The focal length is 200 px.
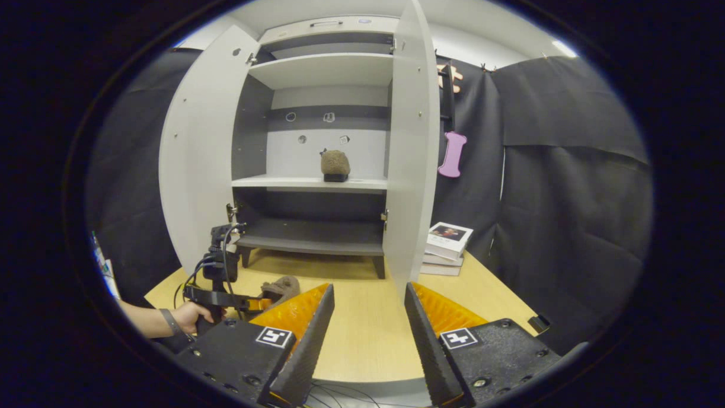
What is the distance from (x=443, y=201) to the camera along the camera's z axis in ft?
3.323

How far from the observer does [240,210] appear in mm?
539

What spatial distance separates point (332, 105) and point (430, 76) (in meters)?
0.588

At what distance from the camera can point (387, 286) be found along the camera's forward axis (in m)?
0.507

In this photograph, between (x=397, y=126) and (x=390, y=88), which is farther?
(x=390, y=88)

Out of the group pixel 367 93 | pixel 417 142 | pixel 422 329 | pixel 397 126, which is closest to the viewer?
pixel 422 329

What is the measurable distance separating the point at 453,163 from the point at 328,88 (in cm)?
78.0

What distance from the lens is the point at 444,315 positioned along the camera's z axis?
0.087m

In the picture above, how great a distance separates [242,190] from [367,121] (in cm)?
55.4

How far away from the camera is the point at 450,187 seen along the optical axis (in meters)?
0.989

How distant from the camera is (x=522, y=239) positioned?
2.515ft

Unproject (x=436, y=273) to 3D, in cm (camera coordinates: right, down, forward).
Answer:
(25.0, 26.5, 56.6)

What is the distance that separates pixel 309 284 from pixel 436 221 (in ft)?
2.677

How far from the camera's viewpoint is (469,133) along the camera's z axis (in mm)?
908

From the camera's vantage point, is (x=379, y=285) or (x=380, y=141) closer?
(x=379, y=285)

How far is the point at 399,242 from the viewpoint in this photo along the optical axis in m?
0.344

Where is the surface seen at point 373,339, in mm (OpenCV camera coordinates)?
(20, 325, 305)

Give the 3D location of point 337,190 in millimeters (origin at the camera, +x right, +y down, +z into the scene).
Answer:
(-101, -65, 766)

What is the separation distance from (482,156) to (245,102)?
3.899 ft

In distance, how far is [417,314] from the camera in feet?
0.320

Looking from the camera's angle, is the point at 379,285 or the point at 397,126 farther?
the point at 379,285

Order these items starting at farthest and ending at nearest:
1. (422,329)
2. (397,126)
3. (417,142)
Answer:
(397,126) → (417,142) → (422,329)

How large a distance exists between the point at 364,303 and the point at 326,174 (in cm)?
39.2
